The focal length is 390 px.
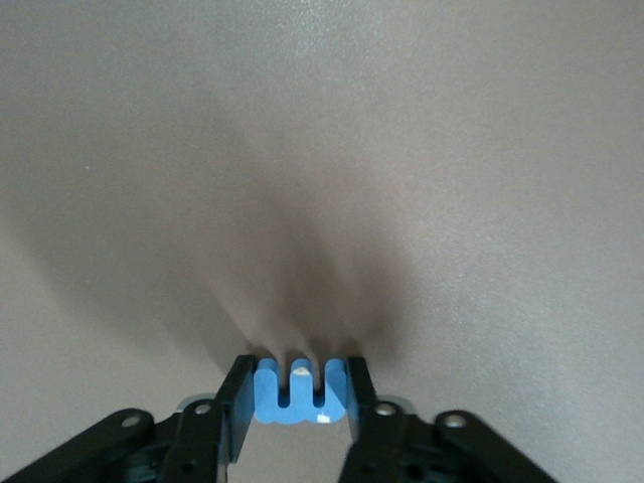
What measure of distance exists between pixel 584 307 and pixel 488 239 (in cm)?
4.4

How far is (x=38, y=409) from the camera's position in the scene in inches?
6.78

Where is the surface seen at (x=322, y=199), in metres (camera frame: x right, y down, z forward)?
(-0.001, -0.017, 0.143)

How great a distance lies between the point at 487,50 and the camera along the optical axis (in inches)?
5.06

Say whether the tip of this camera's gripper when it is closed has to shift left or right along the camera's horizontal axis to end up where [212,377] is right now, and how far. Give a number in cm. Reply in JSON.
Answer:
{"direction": "left", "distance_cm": 3.6}

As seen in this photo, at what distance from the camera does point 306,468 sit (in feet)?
0.54

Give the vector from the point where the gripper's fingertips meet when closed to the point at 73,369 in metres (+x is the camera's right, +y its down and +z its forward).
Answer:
(-0.098, -0.009, 0.002)

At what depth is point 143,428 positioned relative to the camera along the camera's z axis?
0.11 m

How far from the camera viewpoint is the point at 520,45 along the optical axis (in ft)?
0.42

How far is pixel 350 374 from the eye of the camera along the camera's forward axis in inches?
5.65

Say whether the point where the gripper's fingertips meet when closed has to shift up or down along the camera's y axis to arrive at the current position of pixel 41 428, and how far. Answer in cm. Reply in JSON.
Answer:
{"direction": "down", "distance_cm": 2.0}

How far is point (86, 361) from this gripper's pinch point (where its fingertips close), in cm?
9.3

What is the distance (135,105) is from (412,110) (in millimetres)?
100

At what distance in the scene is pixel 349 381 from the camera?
0.474 feet

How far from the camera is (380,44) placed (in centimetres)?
13.1

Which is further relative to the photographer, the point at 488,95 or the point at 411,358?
the point at 411,358

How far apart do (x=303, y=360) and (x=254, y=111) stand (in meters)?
0.10

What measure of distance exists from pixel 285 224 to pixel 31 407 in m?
0.14

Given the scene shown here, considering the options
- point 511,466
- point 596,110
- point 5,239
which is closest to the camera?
point 511,466

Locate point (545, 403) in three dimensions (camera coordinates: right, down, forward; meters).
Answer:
(0.086, 0.061, 0.151)

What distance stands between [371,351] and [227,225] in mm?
74

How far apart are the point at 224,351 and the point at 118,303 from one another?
0.157 ft

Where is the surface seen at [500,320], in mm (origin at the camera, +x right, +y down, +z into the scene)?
(66, 28, 146)

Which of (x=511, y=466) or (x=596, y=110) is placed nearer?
(x=511, y=466)

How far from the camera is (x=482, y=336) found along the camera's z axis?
148 millimetres

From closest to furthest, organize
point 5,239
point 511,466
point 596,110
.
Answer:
point 511,466
point 596,110
point 5,239

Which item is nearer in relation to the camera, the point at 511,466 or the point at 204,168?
the point at 511,466
